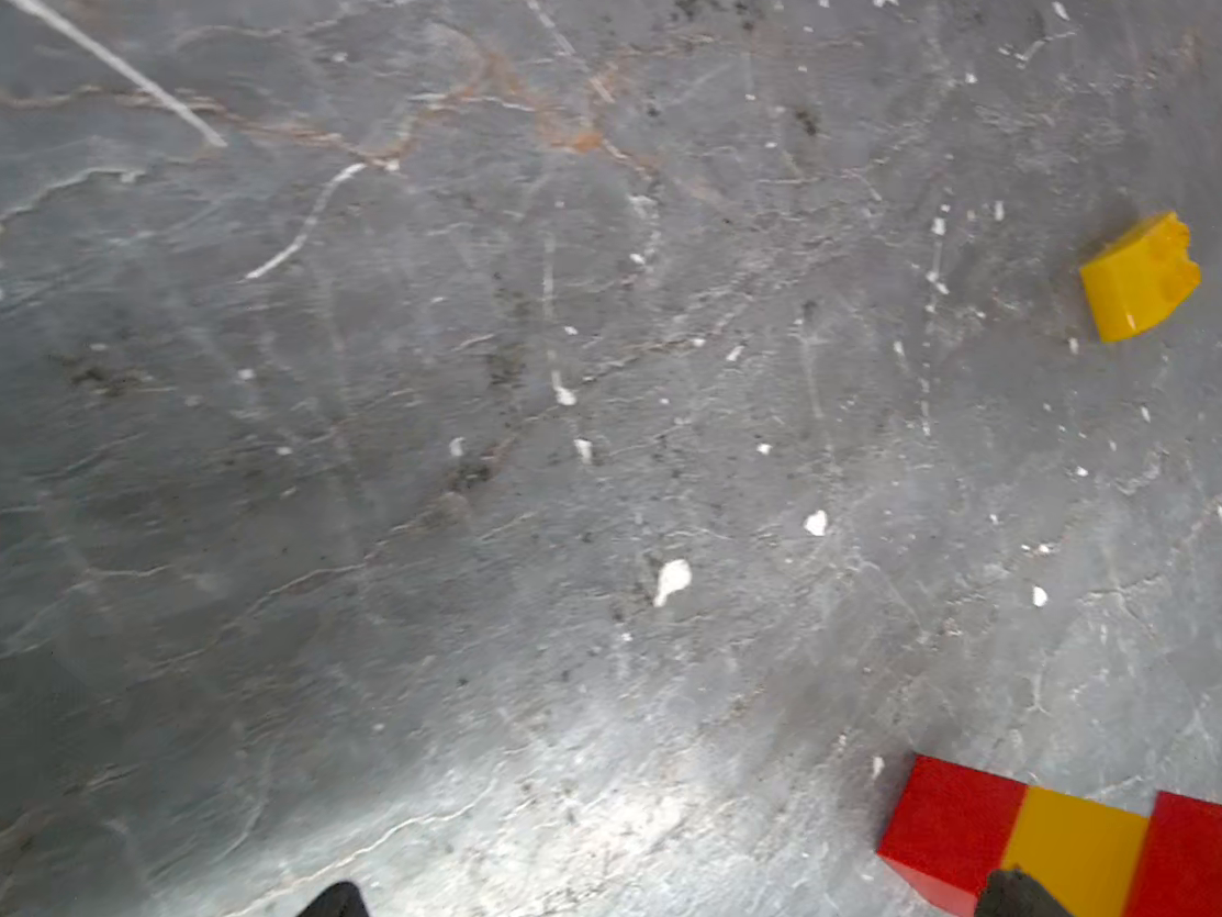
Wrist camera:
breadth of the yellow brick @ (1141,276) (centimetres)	5
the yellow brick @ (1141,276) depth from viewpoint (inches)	11
